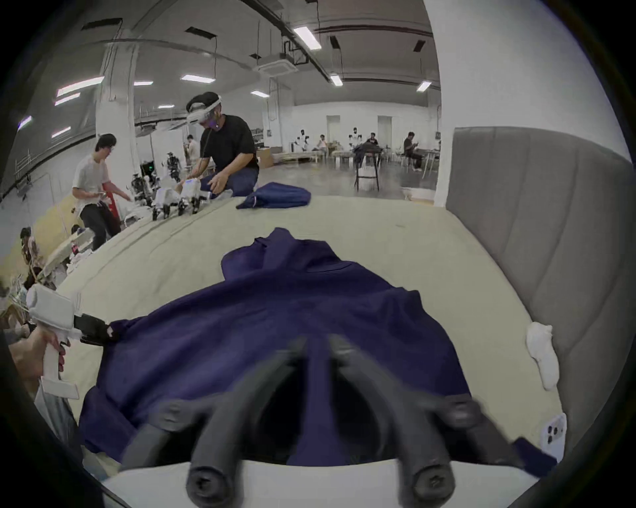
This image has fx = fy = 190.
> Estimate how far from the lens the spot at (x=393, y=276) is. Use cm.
36.5cm or so.
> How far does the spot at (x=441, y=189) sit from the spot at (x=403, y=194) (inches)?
Straight line: 71.0in.
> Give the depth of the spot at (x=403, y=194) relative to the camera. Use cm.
It's about 268.7cm away.
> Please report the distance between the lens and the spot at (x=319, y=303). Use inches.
Depth: 12.0in.
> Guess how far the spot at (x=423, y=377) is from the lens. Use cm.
Roughly 18.3cm.
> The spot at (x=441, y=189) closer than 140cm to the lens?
Yes.
